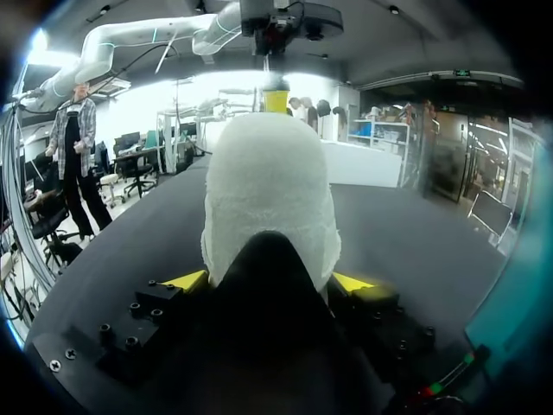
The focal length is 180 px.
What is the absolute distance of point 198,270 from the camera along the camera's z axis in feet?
0.483

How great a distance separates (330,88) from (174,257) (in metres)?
5.457

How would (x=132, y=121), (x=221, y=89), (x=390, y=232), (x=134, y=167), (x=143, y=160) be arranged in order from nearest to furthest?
(x=390, y=232)
(x=221, y=89)
(x=134, y=167)
(x=143, y=160)
(x=132, y=121)

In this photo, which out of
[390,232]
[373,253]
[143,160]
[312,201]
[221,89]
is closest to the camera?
[312,201]

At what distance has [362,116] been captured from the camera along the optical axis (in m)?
4.060

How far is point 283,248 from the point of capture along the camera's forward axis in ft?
0.251

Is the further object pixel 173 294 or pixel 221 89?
pixel 221 89

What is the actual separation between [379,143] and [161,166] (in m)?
3.971

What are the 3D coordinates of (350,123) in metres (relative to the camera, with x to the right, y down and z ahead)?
(2.215, -2.410, 4.325)

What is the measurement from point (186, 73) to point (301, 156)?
192.38 inches

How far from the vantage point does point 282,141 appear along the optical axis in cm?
8.3

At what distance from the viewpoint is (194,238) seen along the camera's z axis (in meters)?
0.194

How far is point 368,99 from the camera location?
12.902ft

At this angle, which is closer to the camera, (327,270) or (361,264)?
(327,270)

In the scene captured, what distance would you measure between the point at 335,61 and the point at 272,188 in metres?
5.245

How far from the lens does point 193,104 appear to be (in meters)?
1.486

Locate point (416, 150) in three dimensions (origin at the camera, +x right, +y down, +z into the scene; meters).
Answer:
(2.589, -1.051, 2.359)

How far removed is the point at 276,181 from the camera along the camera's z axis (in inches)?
3.26

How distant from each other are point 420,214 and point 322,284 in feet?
1.078

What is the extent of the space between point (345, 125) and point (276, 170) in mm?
5271

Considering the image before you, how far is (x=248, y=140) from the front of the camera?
0.083m

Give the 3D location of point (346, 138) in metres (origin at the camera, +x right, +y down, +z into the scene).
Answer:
(2.095, -1.978, 4.504)

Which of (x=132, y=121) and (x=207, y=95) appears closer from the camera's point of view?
(x=207, y=95)
